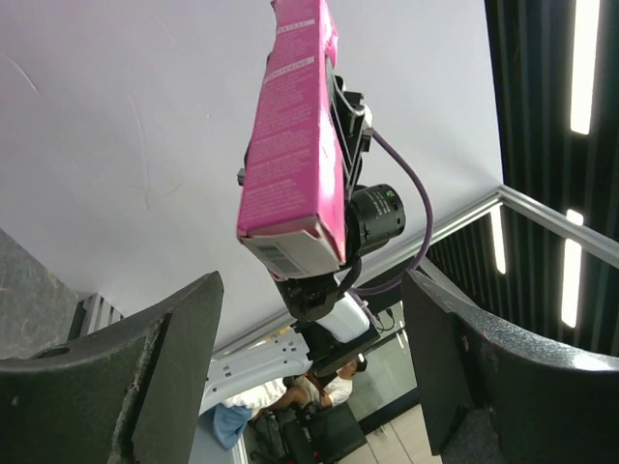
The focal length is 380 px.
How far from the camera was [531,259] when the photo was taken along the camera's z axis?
10.311 ft

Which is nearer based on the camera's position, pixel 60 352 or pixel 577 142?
pixel 60 352

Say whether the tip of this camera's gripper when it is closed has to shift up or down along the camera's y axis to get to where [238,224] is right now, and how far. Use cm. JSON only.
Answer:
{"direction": "up", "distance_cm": 2.2}

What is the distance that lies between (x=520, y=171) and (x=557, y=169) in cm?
32.1

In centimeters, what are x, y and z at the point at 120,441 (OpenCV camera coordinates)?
(-3.8, 4.1, 7.3)

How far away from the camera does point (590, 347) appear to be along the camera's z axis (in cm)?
304.5

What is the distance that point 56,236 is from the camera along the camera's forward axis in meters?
0.649

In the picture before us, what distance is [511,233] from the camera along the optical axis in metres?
3.251

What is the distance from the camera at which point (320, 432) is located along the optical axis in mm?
3723

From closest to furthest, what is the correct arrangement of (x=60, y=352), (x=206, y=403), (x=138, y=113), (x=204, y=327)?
(x=60, y=352), (x=204, y=327), (x=206, y=403), (x=138, y=113)

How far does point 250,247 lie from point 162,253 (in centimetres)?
66.9

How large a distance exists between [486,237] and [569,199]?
1177mm

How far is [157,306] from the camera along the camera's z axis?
108 mm

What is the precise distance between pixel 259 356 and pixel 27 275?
0.388 metres

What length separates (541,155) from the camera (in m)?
2.518

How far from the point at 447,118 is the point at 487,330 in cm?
79.3

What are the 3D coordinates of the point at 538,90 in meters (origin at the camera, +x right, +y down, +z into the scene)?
(1.371, -0.880, 2.301)

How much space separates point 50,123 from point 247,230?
0.599 m

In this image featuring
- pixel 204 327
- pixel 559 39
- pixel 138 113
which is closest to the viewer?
pixel 204 327

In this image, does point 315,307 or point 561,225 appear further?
point 561,225

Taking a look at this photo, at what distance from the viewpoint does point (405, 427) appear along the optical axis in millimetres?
4081

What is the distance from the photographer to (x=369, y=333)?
0.581 metres

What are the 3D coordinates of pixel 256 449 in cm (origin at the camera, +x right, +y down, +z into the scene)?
(-56.7, 210.1, 366.4)

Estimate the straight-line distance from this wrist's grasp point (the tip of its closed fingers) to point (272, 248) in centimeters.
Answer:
2.3

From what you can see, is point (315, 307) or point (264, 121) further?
point (315, 307)

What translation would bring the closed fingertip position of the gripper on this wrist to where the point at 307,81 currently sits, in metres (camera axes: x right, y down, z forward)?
(-0.002, -0.083, 0.012)

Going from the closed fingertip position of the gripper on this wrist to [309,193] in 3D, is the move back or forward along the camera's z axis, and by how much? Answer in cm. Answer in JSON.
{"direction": "back", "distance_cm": 2.2}
